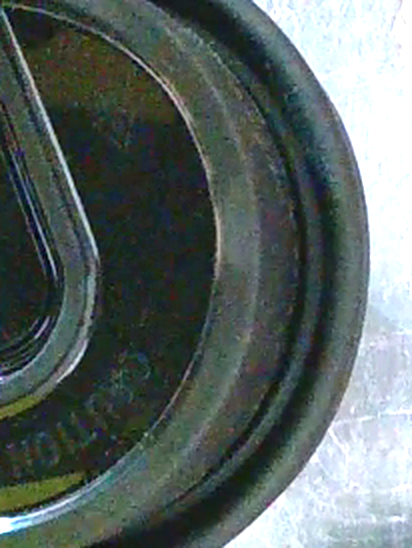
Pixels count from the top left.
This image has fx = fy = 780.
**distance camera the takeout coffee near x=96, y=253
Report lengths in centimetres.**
9 centimetres

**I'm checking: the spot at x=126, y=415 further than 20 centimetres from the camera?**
No

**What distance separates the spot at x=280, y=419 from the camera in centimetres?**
9 centimetres

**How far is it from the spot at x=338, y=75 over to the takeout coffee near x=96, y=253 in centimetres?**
14 centimetres

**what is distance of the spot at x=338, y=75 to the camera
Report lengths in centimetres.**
21 centimetres

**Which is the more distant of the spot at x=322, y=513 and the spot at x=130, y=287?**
The spot at x=322, y=513

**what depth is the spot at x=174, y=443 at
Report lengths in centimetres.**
8 centimetres

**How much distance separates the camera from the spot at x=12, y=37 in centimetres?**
9 centimetres

